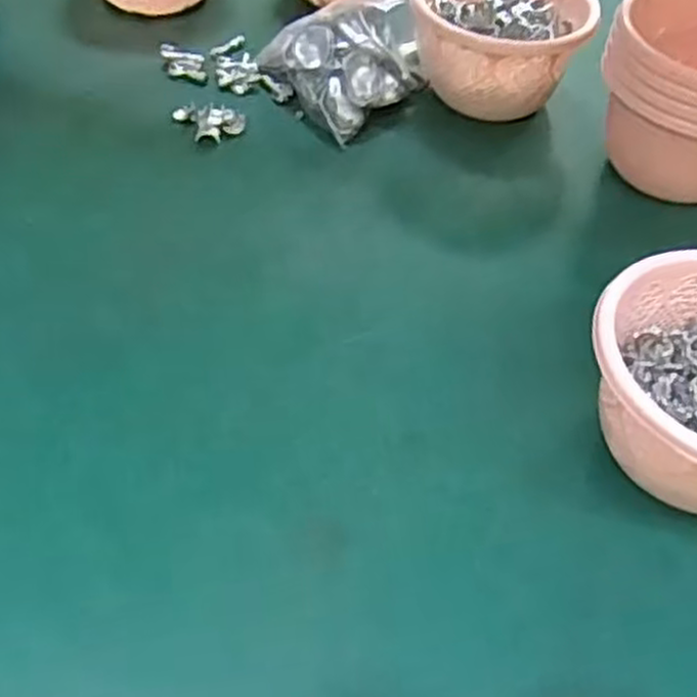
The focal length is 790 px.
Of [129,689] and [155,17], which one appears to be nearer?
[129,689]

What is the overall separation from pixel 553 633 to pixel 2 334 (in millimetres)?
361

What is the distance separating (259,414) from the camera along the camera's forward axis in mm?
468

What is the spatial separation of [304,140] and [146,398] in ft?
0.89

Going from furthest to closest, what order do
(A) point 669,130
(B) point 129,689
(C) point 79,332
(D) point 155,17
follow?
(D) point 155,17 > (A) point 669,130 > (C) point 79,332 > (B) point 129,689

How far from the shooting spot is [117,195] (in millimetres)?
590

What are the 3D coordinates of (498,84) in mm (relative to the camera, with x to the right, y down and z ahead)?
(119, -209, 621)

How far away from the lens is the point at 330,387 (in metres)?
0.48

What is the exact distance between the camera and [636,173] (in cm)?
60.0

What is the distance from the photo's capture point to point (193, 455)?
44.5 centimetres

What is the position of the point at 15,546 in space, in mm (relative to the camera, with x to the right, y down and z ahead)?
(-167, 99, 403)

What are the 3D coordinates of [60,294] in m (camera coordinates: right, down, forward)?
(-0.185, -0.035, 0.518)

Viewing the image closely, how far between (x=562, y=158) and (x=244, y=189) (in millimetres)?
262

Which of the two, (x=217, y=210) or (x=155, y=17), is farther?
(x=155, y=17)

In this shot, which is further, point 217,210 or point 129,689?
point 217,210

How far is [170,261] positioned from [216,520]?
0.676 ft

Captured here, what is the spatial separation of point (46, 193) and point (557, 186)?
387 millimetres

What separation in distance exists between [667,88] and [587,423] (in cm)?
24.9

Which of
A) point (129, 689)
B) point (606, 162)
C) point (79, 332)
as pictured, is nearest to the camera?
point (129, 689)

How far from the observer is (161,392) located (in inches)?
18.65

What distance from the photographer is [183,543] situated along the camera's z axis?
410 millimetres

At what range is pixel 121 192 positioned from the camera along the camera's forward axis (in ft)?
1.94

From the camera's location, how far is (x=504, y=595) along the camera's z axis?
39.5 cm
